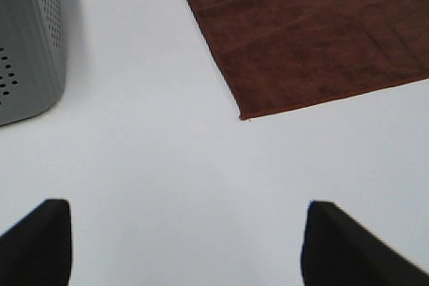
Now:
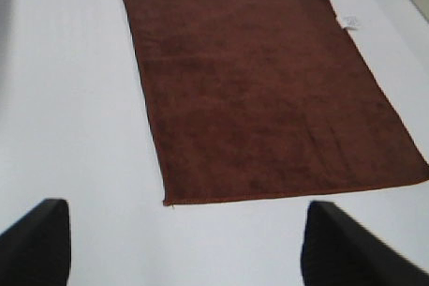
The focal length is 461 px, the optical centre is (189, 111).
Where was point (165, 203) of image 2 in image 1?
[241, 118]
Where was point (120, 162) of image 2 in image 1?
[195, 93]
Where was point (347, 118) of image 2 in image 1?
[408, 17]
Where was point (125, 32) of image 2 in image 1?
out of view
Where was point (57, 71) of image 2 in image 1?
[126, 34]
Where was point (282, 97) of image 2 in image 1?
[337, 12]
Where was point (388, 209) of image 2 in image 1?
out of view
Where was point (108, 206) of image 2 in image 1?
[191, 128]
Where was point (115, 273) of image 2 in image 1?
[209, 176]
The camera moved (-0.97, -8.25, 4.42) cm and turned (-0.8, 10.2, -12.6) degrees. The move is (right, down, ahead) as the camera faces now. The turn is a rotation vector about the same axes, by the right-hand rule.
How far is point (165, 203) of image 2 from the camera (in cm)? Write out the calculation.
Match in image 1: (241, 118)
Lens distortion: small
With the camera's turn undone = (241, 118) rotated by (0.8, -10.2, 12.6) degrees = (157, 114)
Disparity in y = 114 − 203 = -89 px
Pixels from centre = 114 − 111 = 3 px
Depth = (focal length × move down − pixels from centre × move ahead) ÷ disparity = (461 × (-8.25) − 3 × 4.42) ÷ (-89) = (-3803.25 − 13.26) ÷ (-89) = -3816.51 ÷ (-89) = 42.9 cm
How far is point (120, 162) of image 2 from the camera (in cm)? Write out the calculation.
Match in image 1: (195, 93)
Lens distortion: small
With the camera's turn undone = (195, 93) rotated by (0.8, -10.2, 12.6) degrees = (117, 79)
Disparity in y = 79 − 162 = -83 px
Pixels from centre = 79 − 111 = -32 px
Depth = (focal length × move down − pixels from centre × move ahead) ÷ disparity = (461 × (-8.25) − (-32) × 4.42) ÷ (-83) = (-3803.25 − (-141.44)) ÷ (-83) = -3661.81 ÷ (-83) = 44.1 cm
